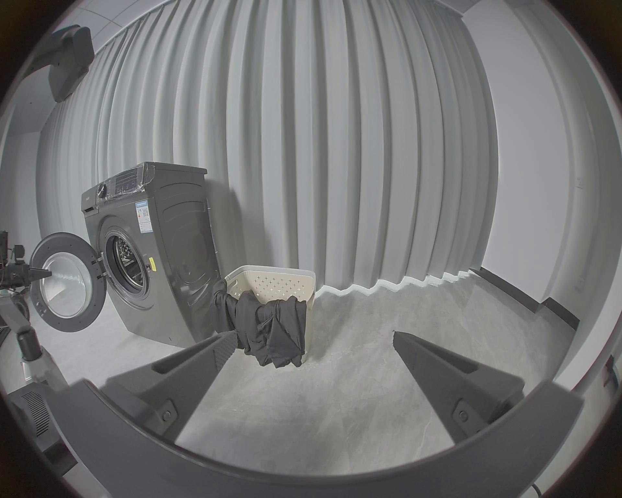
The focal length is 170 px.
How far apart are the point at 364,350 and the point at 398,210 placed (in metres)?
0.875

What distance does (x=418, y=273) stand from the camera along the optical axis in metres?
1.203

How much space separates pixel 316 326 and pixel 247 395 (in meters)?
0.487

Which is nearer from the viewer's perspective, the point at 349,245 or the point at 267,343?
the point at 267,343

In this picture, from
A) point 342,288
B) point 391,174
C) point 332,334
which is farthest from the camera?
point 342,288

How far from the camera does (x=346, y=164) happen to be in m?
0.897

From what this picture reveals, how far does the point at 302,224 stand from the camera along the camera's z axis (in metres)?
1.034

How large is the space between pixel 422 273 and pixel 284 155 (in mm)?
1304

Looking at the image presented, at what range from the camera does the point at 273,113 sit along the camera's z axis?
785 millimetres

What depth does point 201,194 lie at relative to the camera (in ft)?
2.397

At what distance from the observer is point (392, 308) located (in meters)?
0.975

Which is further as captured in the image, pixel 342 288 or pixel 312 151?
pixel 342 288

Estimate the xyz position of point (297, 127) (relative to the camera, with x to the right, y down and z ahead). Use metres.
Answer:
(-0.077, -0.691, 0.835)

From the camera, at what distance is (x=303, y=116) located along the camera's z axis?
79.8cm

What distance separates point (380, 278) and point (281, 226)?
830mm

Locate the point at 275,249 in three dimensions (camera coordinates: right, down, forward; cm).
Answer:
(-23.5, 0.7, 108.3)

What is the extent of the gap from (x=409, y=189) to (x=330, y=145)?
0.575 metres

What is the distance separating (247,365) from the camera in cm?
62.8

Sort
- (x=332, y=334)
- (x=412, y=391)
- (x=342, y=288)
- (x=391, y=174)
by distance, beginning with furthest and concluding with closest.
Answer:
(x=342, y=288), (x=391, y=174), (x=332, y=334), (x=412, y=391)

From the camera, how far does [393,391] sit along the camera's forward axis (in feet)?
1.613

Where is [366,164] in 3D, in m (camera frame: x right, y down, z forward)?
(0.336, -0.513, 0.934)

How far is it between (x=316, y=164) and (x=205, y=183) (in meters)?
0.609

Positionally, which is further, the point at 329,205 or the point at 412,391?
the point at 329,205
